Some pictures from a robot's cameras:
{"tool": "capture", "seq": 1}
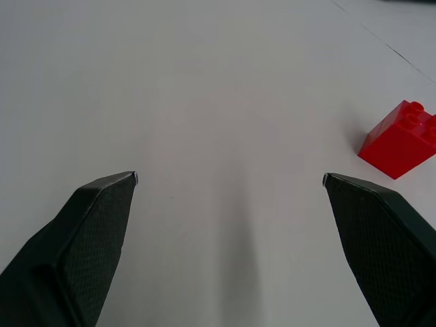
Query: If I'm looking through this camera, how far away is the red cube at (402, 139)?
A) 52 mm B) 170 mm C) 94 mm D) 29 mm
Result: B
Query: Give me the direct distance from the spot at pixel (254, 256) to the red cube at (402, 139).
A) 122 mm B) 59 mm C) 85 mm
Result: A
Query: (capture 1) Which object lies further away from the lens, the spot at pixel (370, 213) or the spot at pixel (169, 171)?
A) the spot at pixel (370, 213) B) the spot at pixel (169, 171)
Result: B
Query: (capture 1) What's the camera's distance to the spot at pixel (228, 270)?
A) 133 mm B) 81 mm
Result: A
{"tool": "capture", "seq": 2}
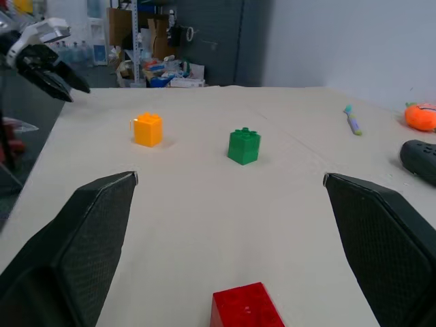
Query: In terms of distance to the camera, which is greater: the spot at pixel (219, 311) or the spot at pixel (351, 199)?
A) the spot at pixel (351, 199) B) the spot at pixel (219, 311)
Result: B
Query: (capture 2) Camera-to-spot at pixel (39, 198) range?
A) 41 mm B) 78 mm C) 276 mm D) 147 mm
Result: C
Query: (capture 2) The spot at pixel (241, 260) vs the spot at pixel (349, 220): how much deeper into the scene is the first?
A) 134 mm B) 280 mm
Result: A
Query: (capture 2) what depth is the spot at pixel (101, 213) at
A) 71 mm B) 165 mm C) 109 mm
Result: A
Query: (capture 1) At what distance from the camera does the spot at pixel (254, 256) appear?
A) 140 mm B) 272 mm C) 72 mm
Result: A
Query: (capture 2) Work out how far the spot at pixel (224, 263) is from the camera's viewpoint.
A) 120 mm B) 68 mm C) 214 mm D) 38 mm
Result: C
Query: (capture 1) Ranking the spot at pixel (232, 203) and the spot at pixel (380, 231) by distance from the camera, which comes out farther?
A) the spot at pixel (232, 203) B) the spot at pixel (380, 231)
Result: A
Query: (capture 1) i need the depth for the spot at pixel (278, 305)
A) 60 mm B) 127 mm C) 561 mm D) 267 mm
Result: B
